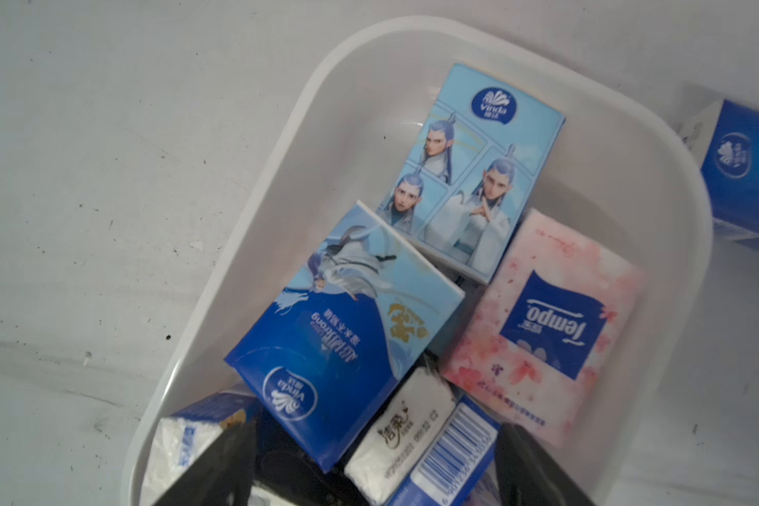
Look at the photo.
lateral delta fingertips to the storage box at (662, 176)
Roughly is fine.
The horizontal offset in the image from the tool tip to the storage box at (662, 176) is 4 in right.
gripper pushed 6 in where it points... still short of the storage box at (662, 176)?
no
Is it an upward or downward move in the gripper's image to point at the storage box at (662, 176)?
For the jaws to point directly at the storage box at (662, 176), the camera frame direction is up.
